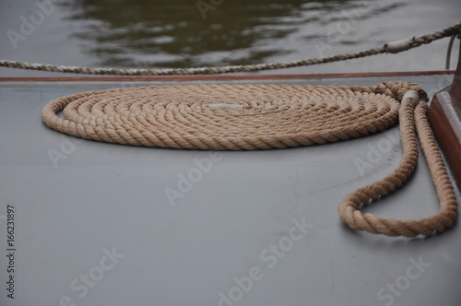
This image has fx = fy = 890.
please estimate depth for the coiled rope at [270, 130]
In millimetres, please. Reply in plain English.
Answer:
The coiled rope at [270, 130] lies at roughly 1535 millimetres from the camera.
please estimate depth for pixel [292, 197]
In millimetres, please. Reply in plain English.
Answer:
Pixel [292, 197] lies at roughly 1359 millimetres from the camera.
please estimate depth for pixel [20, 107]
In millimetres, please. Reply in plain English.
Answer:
Pixel [20, 107] lies at roughly 1807 millimetres from the camera.
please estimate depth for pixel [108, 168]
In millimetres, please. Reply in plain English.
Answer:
Pixel [108, 168] lies at roughly 1481 millimetres from the camera.
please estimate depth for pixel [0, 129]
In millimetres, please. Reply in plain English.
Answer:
Pixel [0, 129] lies at roughly 1676 millimetres from the camera.
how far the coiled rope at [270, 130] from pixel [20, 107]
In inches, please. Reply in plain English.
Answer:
Straight-line distance, the coiled rope at [270, 130] to pixel [20, 107]: 22.3 inches.
